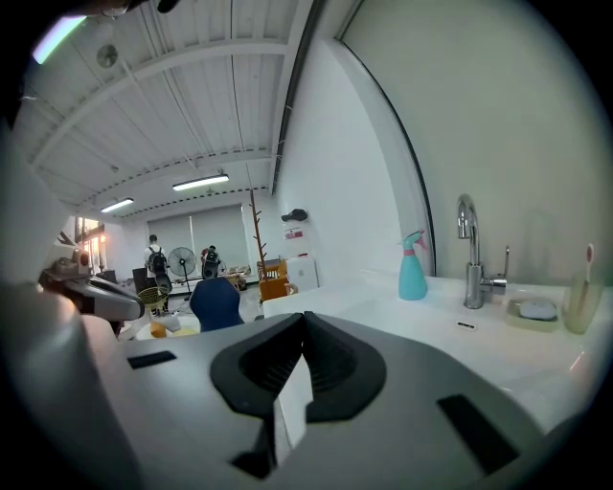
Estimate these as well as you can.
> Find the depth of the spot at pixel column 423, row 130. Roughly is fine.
16 inches
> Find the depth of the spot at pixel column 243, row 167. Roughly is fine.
115 inches
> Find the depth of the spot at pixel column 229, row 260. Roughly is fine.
157 inches
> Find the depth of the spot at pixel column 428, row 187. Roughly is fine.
19 inches
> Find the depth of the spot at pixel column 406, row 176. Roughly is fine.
20 inches
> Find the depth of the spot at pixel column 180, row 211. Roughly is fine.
139 inches
